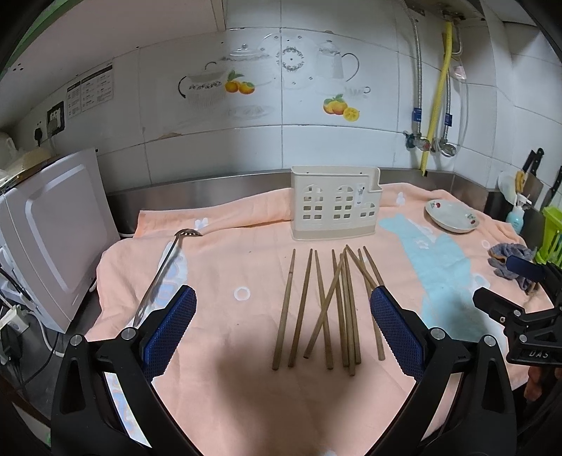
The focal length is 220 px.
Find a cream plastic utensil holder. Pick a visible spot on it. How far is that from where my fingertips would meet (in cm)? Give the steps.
Where the fingertips would meet: at (282, 283), depth ≈ 13.1 cm
Cream plastic utensil holder: at (336, 201), depth ≈ 41.0 cm
Ahead = object depth − fingertip depth = 41.0 − 13.1 = 27.9 cm
Right of the fingertips ≈ 10.4 cm
Down from the fingertips ≈ -8.4 cm
Total distance = √(ahead² + right² + down²) = √(27.9² + 10.4² + (-8.4)²) = 30.9 cm
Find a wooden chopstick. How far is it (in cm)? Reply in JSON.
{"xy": [289, 277], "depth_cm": 34.8}
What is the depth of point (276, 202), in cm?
49.2
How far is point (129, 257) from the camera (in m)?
0.321
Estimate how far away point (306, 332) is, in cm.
25.9
